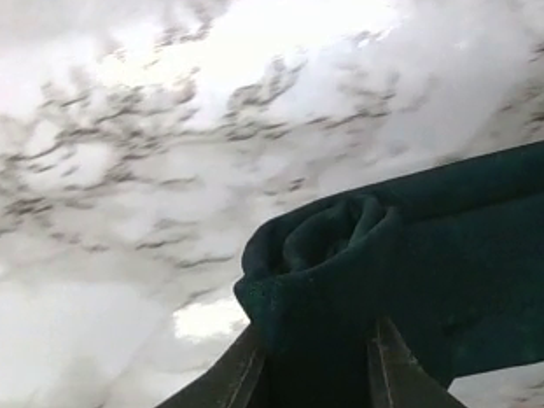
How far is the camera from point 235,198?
210mm

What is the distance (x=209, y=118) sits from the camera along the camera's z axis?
0.681 feet

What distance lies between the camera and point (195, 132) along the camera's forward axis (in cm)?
20.9

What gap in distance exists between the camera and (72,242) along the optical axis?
0.738 feet

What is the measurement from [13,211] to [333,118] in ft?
0.350

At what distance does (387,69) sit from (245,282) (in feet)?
0.311

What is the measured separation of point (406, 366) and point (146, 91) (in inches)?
5.19

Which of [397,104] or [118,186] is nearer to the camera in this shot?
[397,104]

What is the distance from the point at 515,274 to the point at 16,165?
0.155 m

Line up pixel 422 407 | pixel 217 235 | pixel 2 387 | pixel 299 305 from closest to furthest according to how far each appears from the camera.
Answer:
pixel 422 407
pixel 299 305
pixel 217 235
pixel 2 387

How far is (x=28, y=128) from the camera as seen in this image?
221 millimetres

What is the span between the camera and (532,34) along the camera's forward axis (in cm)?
18.3

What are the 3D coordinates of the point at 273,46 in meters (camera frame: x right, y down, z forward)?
(0.001, -0.045, 0.200)

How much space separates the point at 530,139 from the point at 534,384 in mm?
75

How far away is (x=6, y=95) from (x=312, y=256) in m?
0.119

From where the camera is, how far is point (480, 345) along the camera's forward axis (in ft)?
0.644

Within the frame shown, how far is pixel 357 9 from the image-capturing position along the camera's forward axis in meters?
0.193

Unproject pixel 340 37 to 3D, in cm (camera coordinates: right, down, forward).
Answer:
(2.0, -4.7, 19.5)

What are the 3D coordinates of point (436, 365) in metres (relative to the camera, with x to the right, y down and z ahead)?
(0.043, 0.042, 0.172)

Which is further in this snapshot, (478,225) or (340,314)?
(478,225)

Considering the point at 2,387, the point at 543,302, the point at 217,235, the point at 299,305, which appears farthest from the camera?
the point at 2,387

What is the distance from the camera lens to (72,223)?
22.4 centimetres

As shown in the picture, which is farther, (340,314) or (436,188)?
(436,188)
